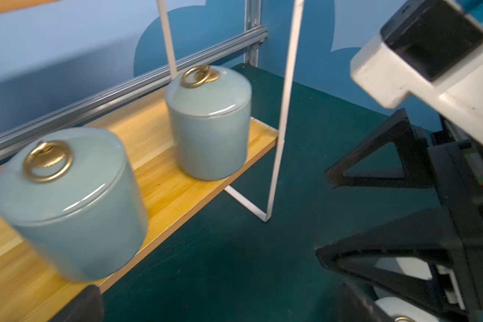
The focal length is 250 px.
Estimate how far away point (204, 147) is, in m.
0.204
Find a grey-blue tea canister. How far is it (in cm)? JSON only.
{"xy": [66, 190], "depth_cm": 13.1}
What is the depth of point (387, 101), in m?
0.121
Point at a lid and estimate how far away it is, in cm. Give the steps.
Pixel: (68, 166)
Endpoints: (40, 138), (76, 210)
Span in pixels = sqrt((76 - 40)^2 + (210 - 138)^2) = 80 px
True span: about 4.5 cm
Distance from the camera = focal length * true span / span in pixels = 250 * 4.5 / 80 = 14.1 cm
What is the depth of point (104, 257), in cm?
15.9
